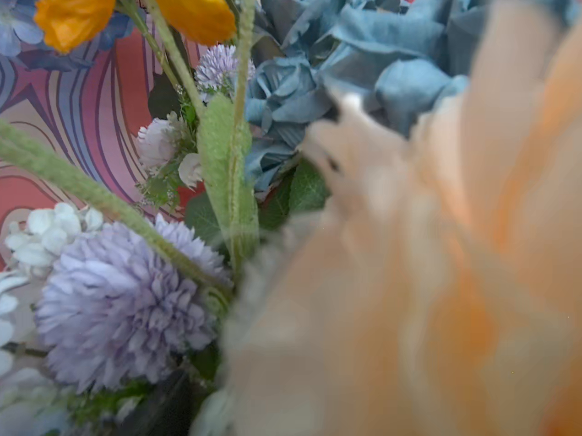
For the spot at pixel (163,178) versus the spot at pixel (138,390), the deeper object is the spot at pixel (163,178).
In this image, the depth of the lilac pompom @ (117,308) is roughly 11 centimeters.
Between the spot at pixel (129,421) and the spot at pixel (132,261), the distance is 5 centimeters.
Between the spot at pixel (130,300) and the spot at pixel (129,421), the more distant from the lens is the spot at pixel (130,300).
